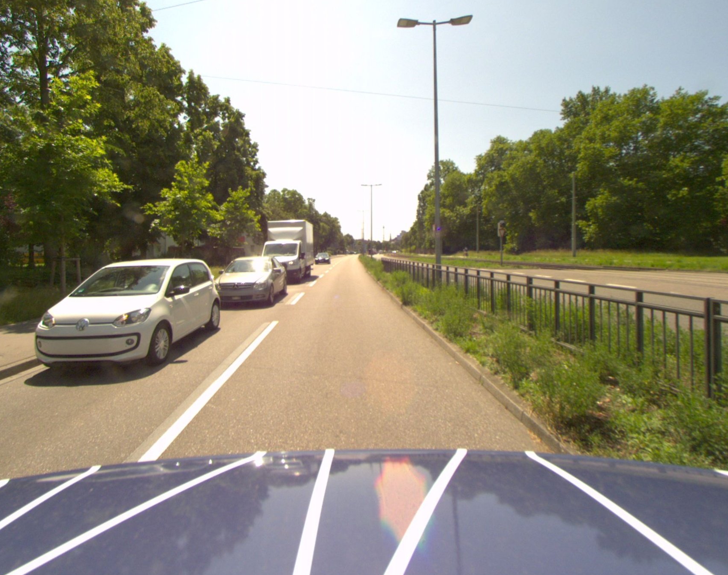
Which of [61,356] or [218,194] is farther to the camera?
[218,194]

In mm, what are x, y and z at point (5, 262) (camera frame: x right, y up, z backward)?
(-14482, 988, -14407)

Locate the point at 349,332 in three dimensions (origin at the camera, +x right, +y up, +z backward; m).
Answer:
(-0.35, -0.88, -7.94)

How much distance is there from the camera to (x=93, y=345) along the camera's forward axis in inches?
184

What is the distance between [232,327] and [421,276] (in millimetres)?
6801

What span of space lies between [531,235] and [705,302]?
56.3 metres

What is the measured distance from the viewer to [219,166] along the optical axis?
120 ft

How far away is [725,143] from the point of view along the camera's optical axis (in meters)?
53.1

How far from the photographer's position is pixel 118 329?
4896 mm

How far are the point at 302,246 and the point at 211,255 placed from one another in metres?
14.8

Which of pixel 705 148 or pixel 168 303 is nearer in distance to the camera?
pixel 168 303

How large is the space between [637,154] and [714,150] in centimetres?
1173

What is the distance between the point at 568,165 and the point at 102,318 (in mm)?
77637

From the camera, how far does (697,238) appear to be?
50.1m

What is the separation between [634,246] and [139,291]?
6244cm

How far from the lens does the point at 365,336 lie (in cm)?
755

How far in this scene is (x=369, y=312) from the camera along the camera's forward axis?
10406 millimetres

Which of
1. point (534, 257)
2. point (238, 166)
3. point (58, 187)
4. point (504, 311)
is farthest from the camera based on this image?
point (534, 257)

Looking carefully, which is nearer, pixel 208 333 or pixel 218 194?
pixel 208 333

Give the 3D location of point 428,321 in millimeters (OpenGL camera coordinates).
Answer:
(1208, -651, -7964)

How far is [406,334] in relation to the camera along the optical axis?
7.78m

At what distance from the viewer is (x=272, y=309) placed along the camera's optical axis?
11.3 metres

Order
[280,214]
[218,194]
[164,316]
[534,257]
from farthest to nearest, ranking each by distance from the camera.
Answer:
[280,214] > [534,257] > [218,194] > [164,316]
